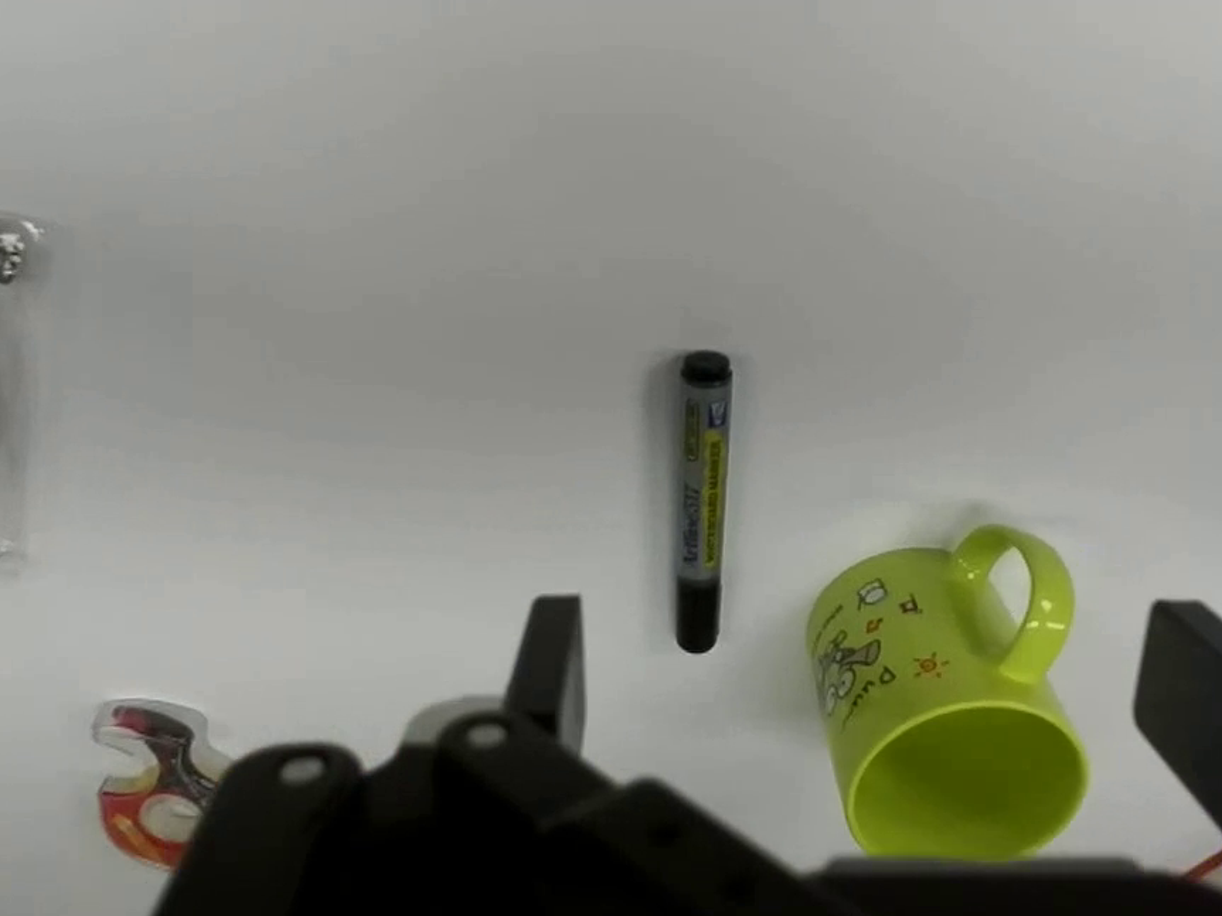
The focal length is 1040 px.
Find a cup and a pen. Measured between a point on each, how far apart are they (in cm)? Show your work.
Cup: pixel (960, 766), depth ≈ 40.6 cm
Pen: pixel (703, 365), depth ≈ 36.4 cm
Difference in the image plane ≈ 18.2 cm
Depth difference = 40.6 - 36.4 = 4.2 cm
Straight-line distance = √(difference in the image plane² + depth difference²) = √(18.2² + 4.2²) = 18.7 cm
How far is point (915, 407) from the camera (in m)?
0.389
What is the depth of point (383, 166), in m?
0.338
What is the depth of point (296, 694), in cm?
45.0
